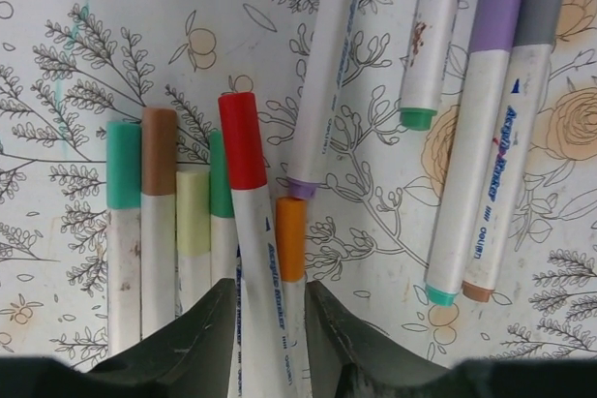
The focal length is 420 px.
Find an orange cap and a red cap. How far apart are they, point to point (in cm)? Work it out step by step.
Orange cap: at (289, 237), depth ≈ 15.3 cm
Red cap: at (243, 140), depth ≈ 13.4 cm
Gap in the image plane ≈ 3.5 cm
Depth gap = 15.3 - 13.4 = 1.9 cm
Straight-line distance = √(gap in the image plane² + depth gap²) = √(3.5² + 1.9²) = 4.0 cm
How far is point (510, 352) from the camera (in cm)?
17.8
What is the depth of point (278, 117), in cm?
15.2
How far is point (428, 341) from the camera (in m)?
0.176
